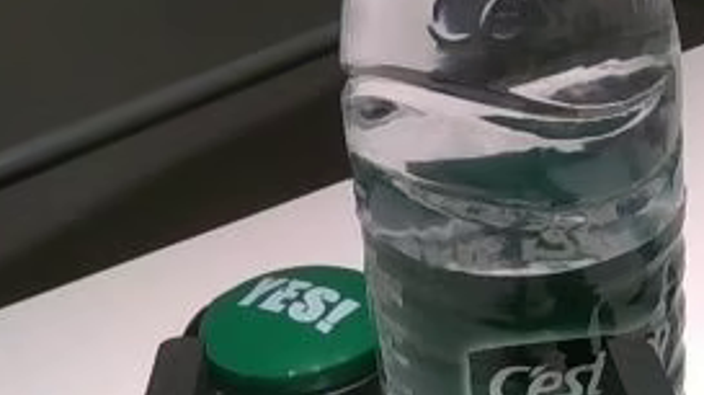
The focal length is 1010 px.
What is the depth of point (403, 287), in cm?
19.0
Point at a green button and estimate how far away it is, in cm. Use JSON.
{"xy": [290, 334], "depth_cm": 31.3}
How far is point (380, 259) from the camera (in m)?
0.193
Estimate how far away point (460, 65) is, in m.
0.171
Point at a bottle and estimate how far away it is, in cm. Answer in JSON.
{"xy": [511, 120], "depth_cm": 17.1}
